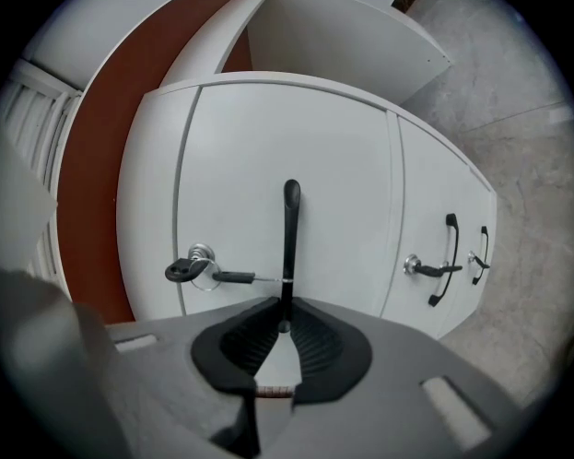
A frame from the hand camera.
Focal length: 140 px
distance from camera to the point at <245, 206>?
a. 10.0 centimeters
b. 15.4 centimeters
a
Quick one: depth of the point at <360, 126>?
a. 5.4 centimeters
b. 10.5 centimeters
b
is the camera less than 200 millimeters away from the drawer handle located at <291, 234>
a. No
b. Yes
b
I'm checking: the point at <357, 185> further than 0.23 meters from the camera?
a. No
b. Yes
a
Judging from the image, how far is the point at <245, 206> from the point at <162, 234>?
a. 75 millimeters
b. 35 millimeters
a
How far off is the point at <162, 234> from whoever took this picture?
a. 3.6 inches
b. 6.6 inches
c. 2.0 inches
a
